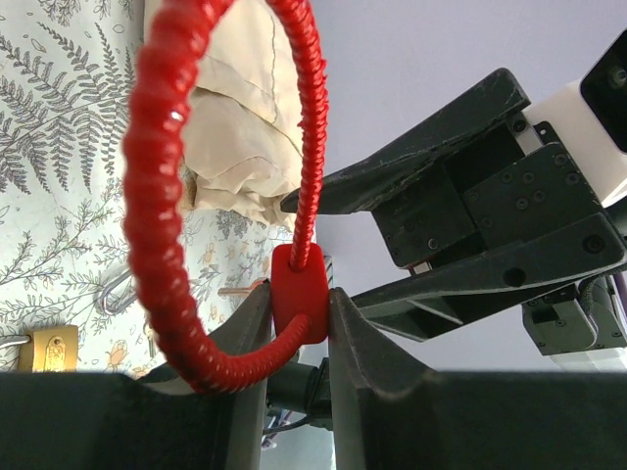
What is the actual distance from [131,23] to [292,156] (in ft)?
0.605

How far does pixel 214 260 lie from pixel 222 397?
1.256 feet

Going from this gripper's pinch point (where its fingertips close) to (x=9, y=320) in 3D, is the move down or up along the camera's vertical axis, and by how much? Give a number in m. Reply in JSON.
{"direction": "down", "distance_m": 0.029}

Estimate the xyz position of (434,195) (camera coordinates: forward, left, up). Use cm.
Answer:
(22.1, -6.3, 2.1)

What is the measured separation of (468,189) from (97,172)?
0.239m

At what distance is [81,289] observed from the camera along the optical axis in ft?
0.919

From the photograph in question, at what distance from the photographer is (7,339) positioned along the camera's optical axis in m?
0.233

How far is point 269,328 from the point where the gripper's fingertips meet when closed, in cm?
2.5

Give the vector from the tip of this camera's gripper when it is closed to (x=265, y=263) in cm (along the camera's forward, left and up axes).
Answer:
(40.6, 5.8, -1.8)

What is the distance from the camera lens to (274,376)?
1.797 feet

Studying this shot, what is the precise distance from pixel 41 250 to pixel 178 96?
250 millimetres

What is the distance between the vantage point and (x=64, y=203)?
0.263m

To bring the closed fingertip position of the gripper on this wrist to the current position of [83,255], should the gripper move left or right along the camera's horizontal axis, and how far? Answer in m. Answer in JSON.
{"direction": "left", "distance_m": 0.150}

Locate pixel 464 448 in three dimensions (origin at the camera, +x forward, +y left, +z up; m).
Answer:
(0.034, -0.012, -0.017)

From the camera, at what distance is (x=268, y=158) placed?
358 mm

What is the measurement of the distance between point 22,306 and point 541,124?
11.77 inches

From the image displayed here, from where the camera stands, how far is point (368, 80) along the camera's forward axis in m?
0.681

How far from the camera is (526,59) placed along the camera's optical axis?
60.4 centimetres

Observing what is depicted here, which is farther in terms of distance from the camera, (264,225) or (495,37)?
(495,37)

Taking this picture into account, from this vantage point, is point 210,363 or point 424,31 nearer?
point 210,363

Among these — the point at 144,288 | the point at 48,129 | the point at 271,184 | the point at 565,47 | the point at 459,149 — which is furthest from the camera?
the point at 565,47

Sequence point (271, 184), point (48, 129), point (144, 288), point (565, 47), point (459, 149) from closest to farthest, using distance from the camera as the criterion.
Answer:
point (144, 288) → point (459, 149) → point (48, 129) → point (271, 184) → point (565, 47)

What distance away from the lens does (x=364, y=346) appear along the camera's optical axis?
9.1 cm

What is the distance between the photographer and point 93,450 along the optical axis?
3.1 cm

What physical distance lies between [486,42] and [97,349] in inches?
24.63

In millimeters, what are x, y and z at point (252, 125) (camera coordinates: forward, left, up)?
(345, 50, 89)

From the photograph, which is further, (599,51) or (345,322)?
(599,51)
